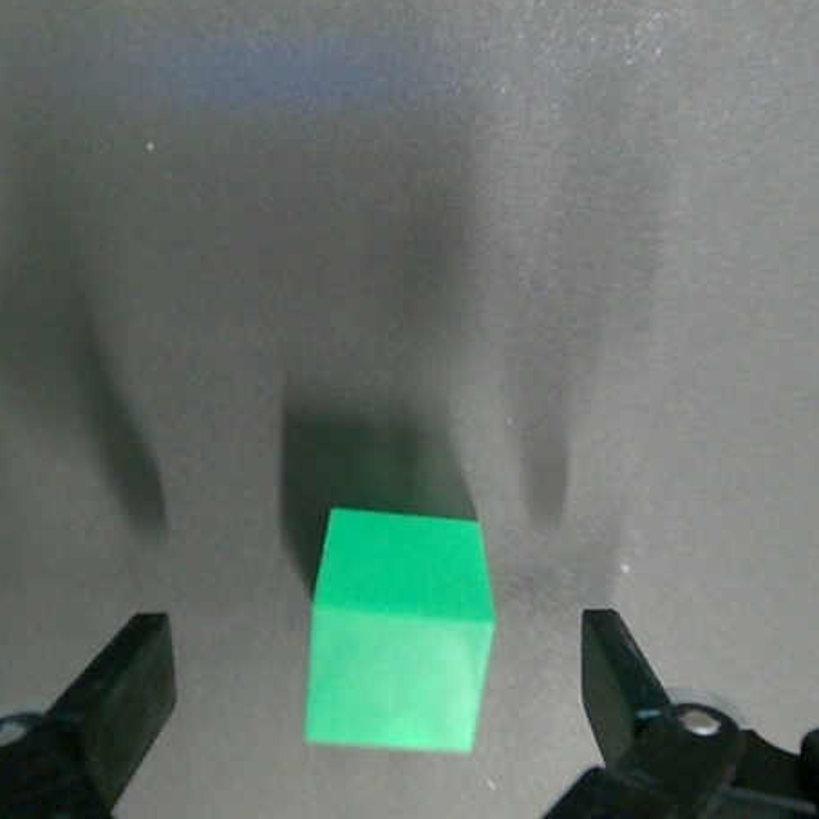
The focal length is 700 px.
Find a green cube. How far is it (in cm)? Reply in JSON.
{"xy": [396, 630], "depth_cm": 12.7}
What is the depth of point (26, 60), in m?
0.13
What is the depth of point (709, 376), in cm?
15.3
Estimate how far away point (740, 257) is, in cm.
14.4
